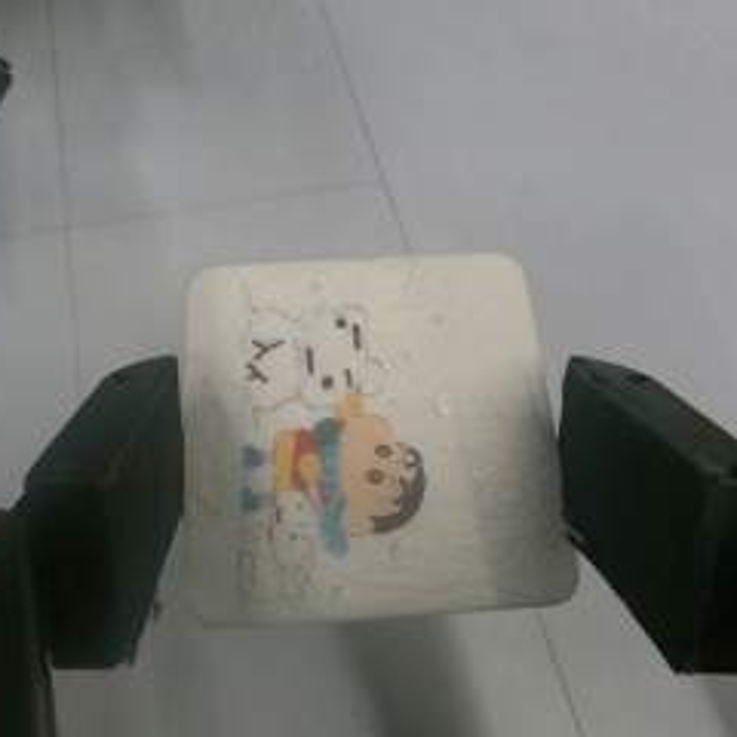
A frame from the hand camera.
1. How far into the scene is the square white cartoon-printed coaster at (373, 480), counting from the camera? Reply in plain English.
The square white cartoon-printed coaster at (373, 480) has a depth from the camera of 8.6 cm.
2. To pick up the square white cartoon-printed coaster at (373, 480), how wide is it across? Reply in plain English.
The estimated width of the square white cartoon-printed coaster at (373, 480) is 4.9 cm.
